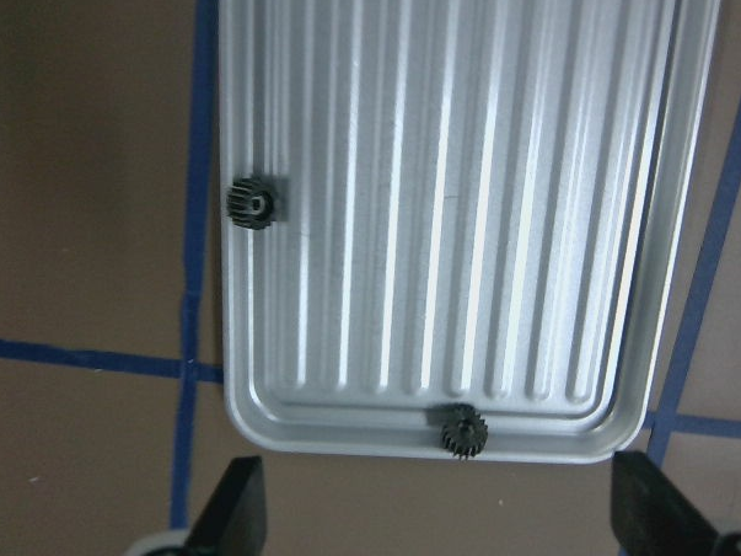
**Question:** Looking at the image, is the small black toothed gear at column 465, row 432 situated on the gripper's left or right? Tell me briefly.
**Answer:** Right, judging by the image.

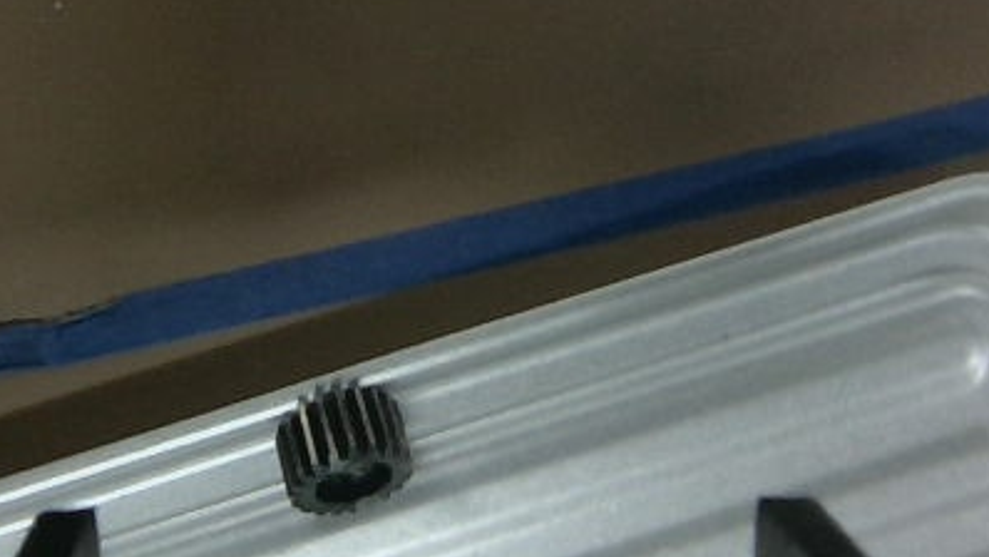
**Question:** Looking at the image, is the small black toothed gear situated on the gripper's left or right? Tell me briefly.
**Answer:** Left, judging by the image.

